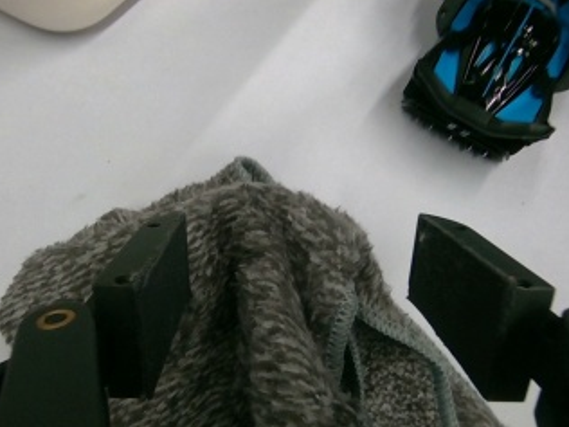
camera to the grey cloth seen at <263, 269> distance pls

10.7 cm

Could you estimate how far the point at <148, 107> is from the camera?

20.3 cm

What distance separates the point at <182, 330> from the camera?

12.4 cm

